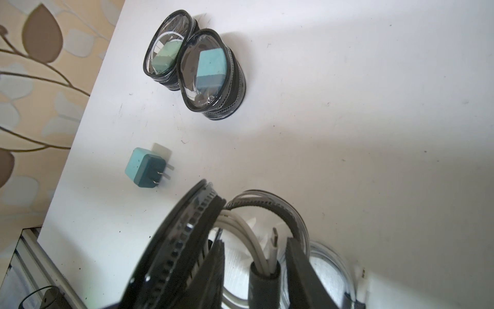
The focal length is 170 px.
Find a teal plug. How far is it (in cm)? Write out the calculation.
Location: (144, 169)
Opposite edges: (128, 161), (161, 175)
Span in the image = sqrt((161 - 128)**2 + (175 - 161)**2) = 36 px
Actual span ~ 4.7 cm
Distance from the camera = focal length * actual span / span in the image = 170 * 4.7 / 36 = 22.2 cm
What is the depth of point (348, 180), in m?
0.148
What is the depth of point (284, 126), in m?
0.182
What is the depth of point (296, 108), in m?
0.181
